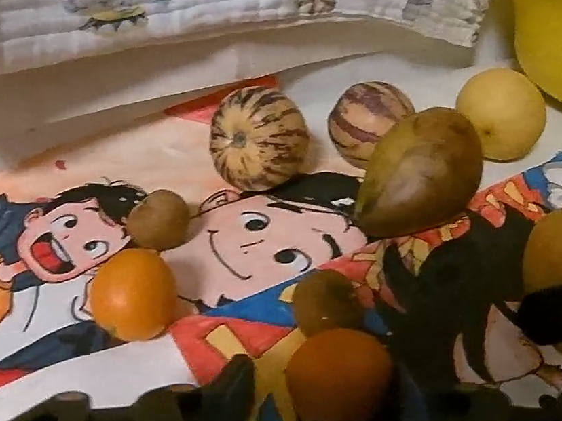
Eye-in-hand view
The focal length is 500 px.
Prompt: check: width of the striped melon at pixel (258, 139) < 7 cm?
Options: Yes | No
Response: Yes

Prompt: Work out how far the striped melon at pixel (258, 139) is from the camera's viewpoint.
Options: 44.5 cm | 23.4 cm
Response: 23.4 cm

